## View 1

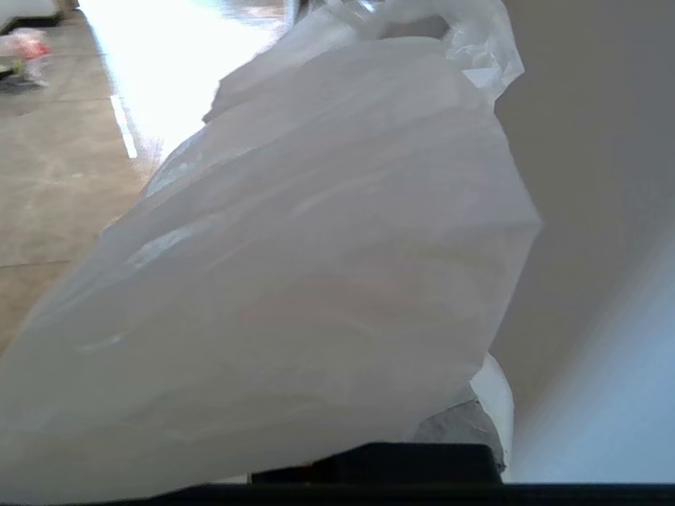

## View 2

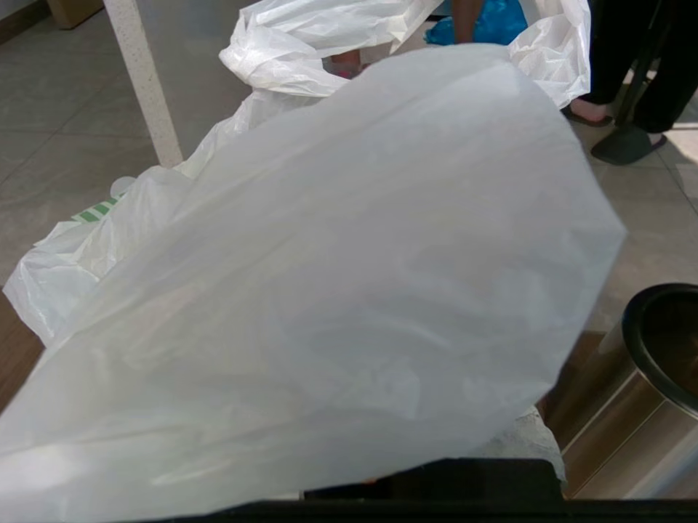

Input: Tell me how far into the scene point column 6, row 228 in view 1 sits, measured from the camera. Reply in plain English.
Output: 1.07 m from the camera.
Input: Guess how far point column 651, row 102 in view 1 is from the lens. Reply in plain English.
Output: About 0.27 m from the camera.
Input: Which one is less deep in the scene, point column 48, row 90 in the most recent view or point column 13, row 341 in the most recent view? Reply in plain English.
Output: Should be point column 13, row 341 in the most recent view.
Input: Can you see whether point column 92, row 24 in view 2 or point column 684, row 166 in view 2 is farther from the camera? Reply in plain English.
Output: Point column 92, row 24 in view 2.
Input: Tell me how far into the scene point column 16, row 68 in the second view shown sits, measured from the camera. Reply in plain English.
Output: Somewhere near 1.78 m.
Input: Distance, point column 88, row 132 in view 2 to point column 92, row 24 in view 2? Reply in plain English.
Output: About 0.99 m apart.
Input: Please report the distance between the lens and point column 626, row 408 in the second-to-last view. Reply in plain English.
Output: 0.31 m from the camera.
